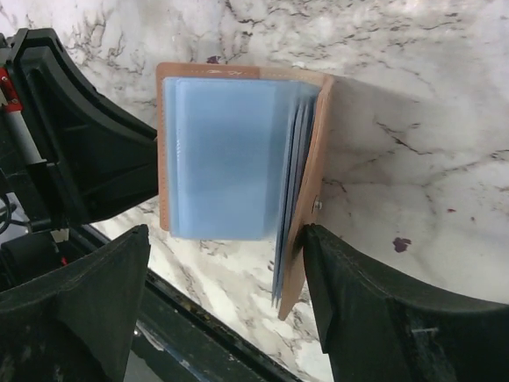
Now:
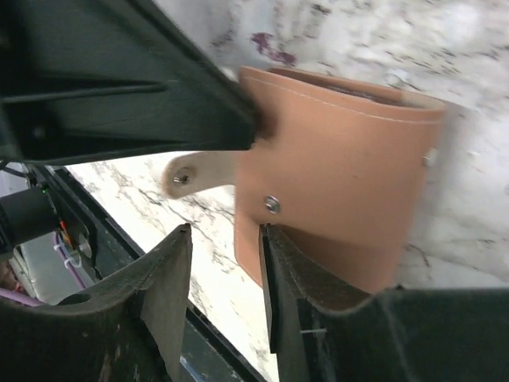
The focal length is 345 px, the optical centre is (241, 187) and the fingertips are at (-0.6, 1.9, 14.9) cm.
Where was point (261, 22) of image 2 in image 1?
[211, 49]
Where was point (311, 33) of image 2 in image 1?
[243, 50]
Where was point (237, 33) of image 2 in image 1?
[197, 60]
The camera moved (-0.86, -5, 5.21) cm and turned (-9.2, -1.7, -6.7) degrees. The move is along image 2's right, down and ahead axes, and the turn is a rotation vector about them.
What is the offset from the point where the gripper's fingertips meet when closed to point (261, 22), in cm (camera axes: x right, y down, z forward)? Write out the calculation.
In image 1: (211, 49)
Lens distortion: small
With the camera's turn undone = (211, 49) rotated by (9.2, 1.7, 6.7) degrees = (240, -22)
Parallax in y = -22 - 22 = -44 px
Pixels from centre = -22 - 187 = -209 px
Depth = (focal length × move down - pixels from centre × move ahead) / parallax = (345 × (-5) - (-209) × 5.21) / (-44) = (-1725 - (-1088.89)) / (-44) = -636.11 / (-44) = 14.5 cm
Right of the camera = (x - centre x) × depth / focal length = (261 - 241) × 14.5 / 345 = 0.8 cm
Down from the camera = (y - centre y) × depth / focal length = (22 - 187) × 14.5 / 345 = -6.9 cm
From the fingertips = (right, down, depth) - fingertips = (0.8, -6.9, 14.5) - (-0.6, 1.9, 14.9) = (1.4, -8.8, -0.4) cm
Between the fingers? no
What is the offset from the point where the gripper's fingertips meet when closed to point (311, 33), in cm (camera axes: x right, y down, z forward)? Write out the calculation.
In image 1: (243, 50)
Lens distortion: small
With the camera's turn undone = (243, 50) rotated by (9.2, 1.7, 6.7) degrees = (275, -17)
Parallax in y = -17 - 33 = -50 px
Pixels from centre = -17 - 187 = -204 px
Depth = (focal length × move down - pixels from centre × move ahead) / parallax = (345 × (-5) - (-204) × 5.21) / (-50) = (-1725 - (-1062.84)) / (-50) = -662.16 / (-50) = 13.2 cm
Right of the camera = (x - centre x) × depth / focal length = (311 - 241) × 13.2 / 345 = 2.7 cm
Down from the camera = (y - centre y) × depth / focal length = (33 - 187) × 13.2 / 345 = -5.9 cm
From the fingertips = (right, down, depth) - fingertips = (2.7, -5.9, 13.2) - (-0.6, 1.9, 14.9) = (3.3, -7.8, -1.7) cm
Between the fingers? no
